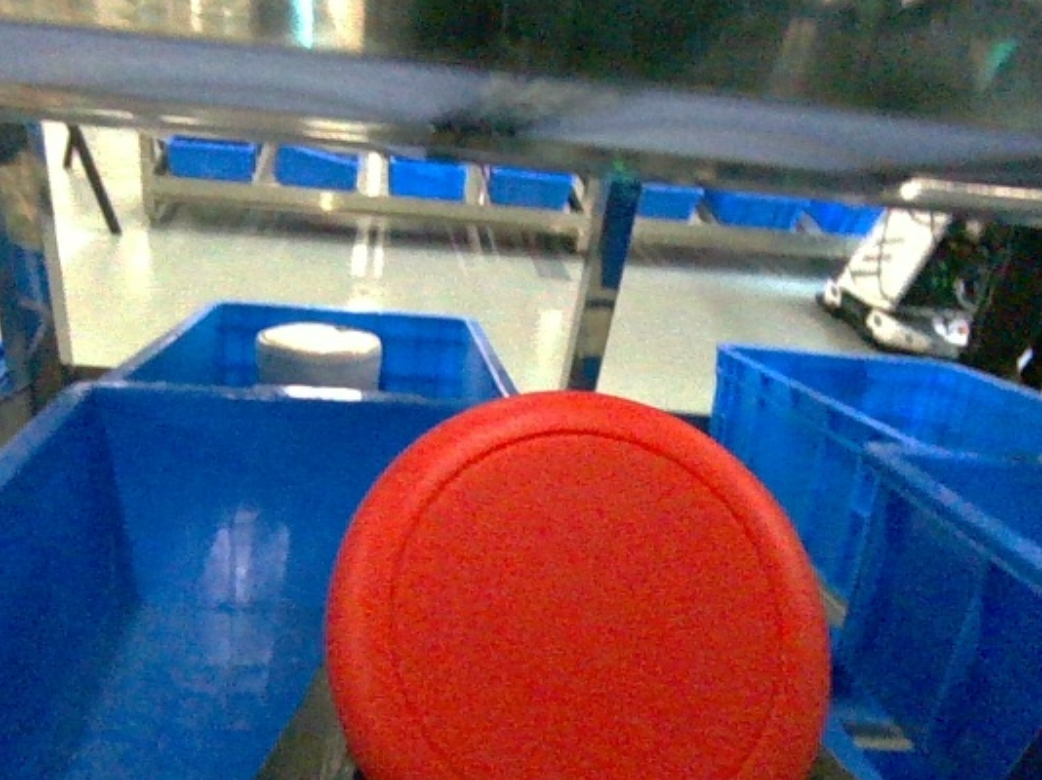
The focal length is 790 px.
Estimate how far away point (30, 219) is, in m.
0.84
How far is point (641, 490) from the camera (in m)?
0.07
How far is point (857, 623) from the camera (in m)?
0.61
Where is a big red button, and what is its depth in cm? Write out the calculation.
Pixel: (578, 630)
Opposite edges: (326, 631), (826, 631)
Size in pixels = 826 - 326 = 500 px
True size: about 4.1 cm
Depth = focal length * true size / size in pixels = 790 * 4.1 / 500 = 6.5 cm
